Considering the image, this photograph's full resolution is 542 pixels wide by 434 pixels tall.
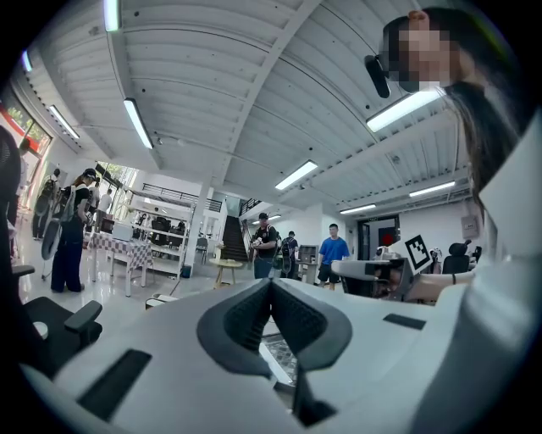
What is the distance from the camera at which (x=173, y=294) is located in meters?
1.69

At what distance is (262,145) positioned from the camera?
87.56 inches

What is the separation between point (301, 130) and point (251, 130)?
2.768 feet

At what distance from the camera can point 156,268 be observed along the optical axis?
83.77 inches

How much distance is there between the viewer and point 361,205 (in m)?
3.73

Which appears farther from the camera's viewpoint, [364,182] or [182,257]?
[364,182]

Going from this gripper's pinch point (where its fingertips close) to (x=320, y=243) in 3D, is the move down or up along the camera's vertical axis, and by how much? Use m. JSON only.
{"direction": "down", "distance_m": 0.850}

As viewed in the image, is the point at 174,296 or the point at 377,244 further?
the point at 377,244

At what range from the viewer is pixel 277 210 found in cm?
523.9

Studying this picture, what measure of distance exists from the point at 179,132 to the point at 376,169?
4149 millimetres

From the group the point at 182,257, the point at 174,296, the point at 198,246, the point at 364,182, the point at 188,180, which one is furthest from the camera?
the point at 198,246

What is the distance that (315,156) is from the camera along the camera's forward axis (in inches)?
91.59

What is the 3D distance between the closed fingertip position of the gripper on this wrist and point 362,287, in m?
0.20

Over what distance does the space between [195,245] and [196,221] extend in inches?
25.18

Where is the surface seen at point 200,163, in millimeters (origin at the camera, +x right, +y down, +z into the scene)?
(-1755, -1339, 2859)

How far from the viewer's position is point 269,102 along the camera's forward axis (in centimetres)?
140.0

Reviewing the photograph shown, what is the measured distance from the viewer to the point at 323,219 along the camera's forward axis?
416.3 centimetres

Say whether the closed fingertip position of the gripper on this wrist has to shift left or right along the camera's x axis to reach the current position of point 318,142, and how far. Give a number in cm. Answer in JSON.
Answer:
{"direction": "right", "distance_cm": 83.6}

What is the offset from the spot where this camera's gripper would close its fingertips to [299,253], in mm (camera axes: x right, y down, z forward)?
(1060, 1317, 4357)

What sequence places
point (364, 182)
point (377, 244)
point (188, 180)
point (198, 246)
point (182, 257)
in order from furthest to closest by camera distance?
1. point (377, 244)
2. point (198, 246)
3. point (188, 180)
4. point (364, 182)
5. point (182, 257)

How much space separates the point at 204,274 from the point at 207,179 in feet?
9.02

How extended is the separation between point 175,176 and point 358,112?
438.9 cm

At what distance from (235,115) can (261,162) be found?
120.6cm

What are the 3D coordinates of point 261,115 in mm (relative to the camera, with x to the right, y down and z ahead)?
(-128, -1496, 1612)

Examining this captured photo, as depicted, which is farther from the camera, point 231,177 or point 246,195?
point 246,195

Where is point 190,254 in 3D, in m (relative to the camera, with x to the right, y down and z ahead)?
(-2.080, 1.008, 2.946)

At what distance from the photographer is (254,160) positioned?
269.2 centimetres
